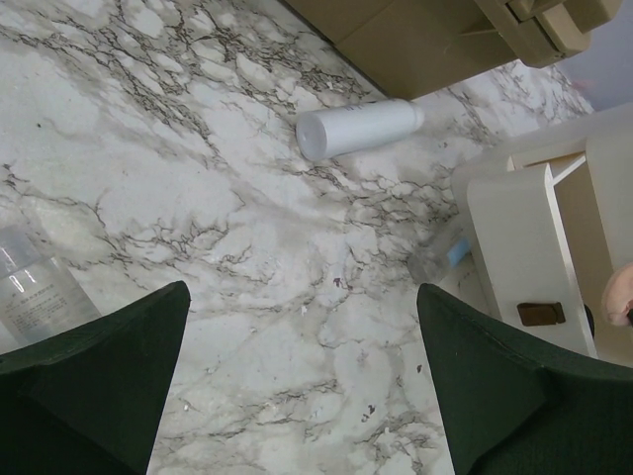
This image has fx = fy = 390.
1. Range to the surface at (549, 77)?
about 27.1 inches
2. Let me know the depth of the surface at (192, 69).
about 12.1 inches
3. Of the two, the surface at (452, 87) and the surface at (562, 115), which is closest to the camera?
the surface at (452, 87)
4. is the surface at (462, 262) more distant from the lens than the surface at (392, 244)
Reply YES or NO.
YES
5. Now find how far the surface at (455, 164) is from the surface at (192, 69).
about 13.5 inches
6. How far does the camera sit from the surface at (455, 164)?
about 19.8 inches
